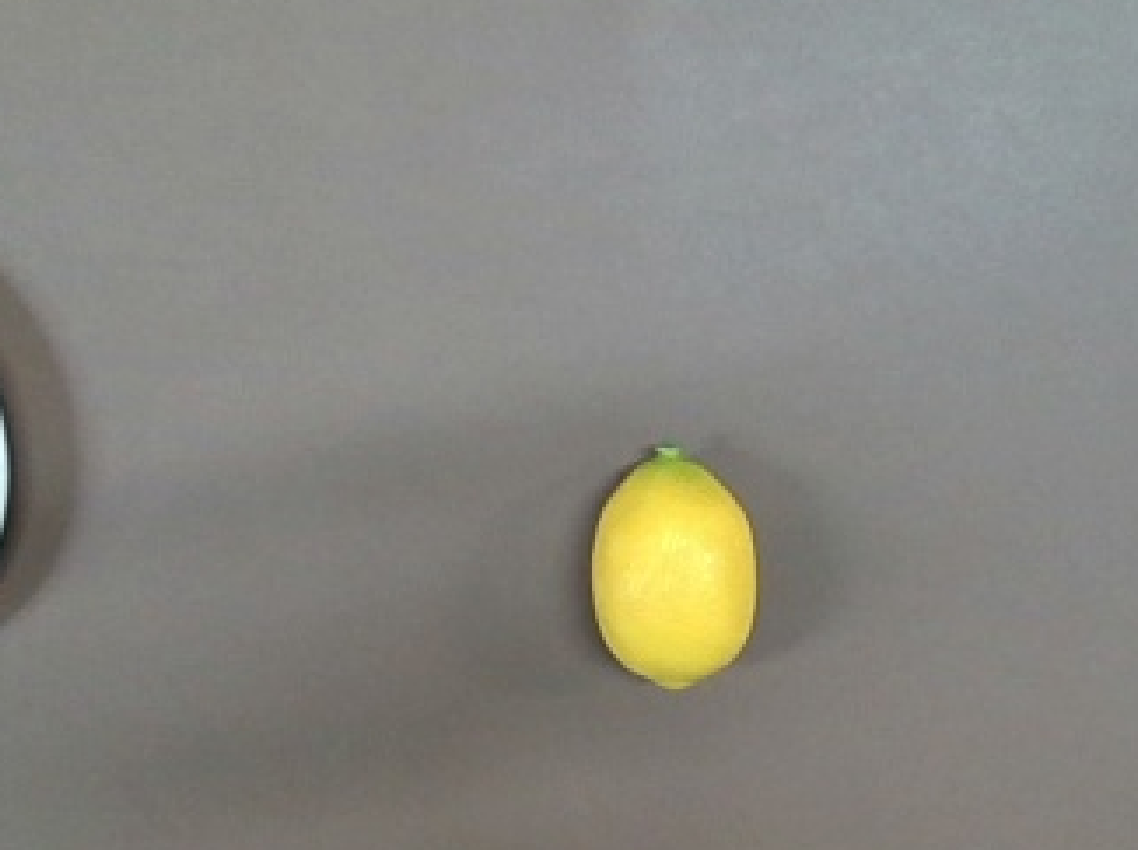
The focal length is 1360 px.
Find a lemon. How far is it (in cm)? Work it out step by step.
Location: (674, 547)
Edge pixels: (674, 449), (674, 687)
Apparent size = 687 - 449 = 238 px
Physical size ≈ 8.9 cm
Distance = focal length · physical size / apparent size = 1360 · 8.9 / 238 = 50.9 cm
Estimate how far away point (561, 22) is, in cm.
50.0
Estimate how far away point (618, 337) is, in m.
0.528
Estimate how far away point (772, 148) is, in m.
0.505
